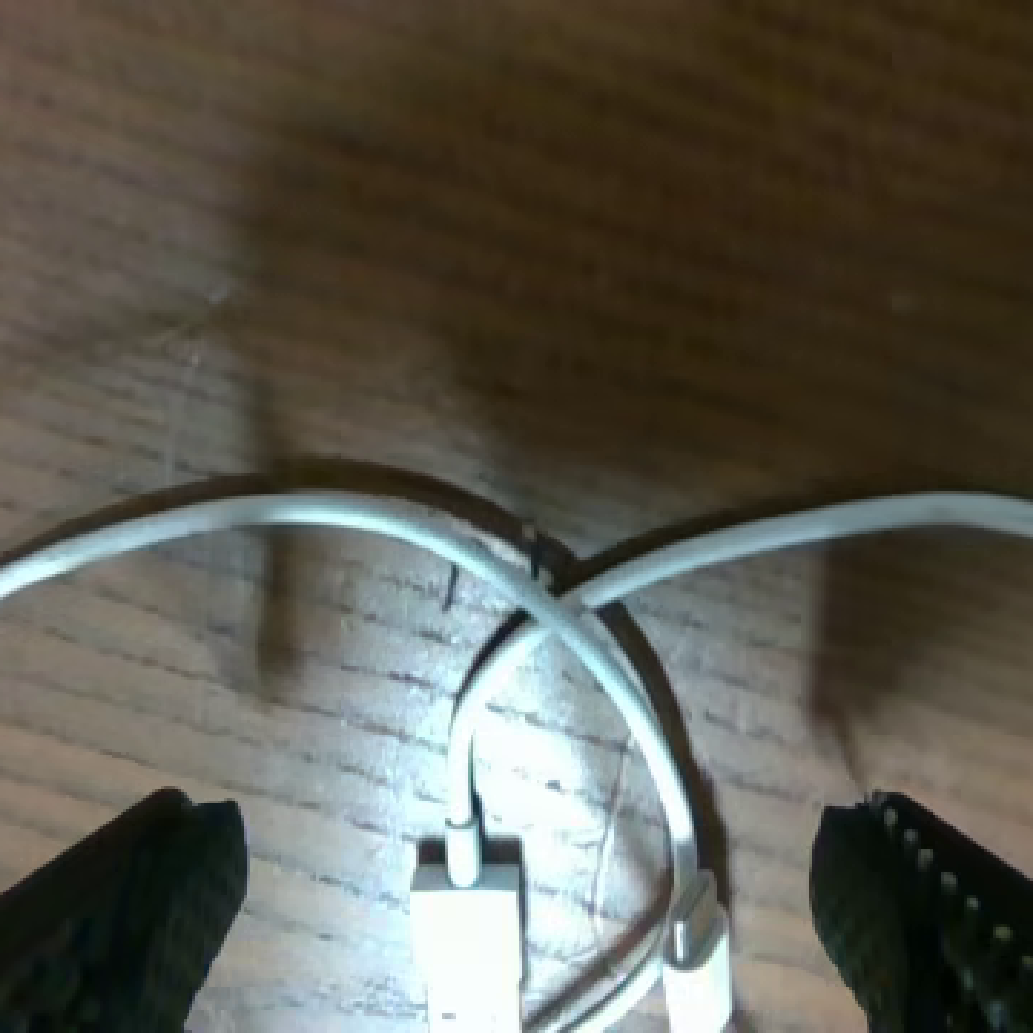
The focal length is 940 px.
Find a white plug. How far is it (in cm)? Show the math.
Position in the image: (463, 916)
Endpoints: (414, 946), (520, 946)
Span in pixels = 520 - 414 = 106 px
Actual span ~ 1.4 cm
Distance from the camera = focal length * actual span / span in pixels = 940 * 1.4 / 106 = 12.4 cm
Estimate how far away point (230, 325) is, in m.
0.092
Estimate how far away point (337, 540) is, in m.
0.100
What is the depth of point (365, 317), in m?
0.092
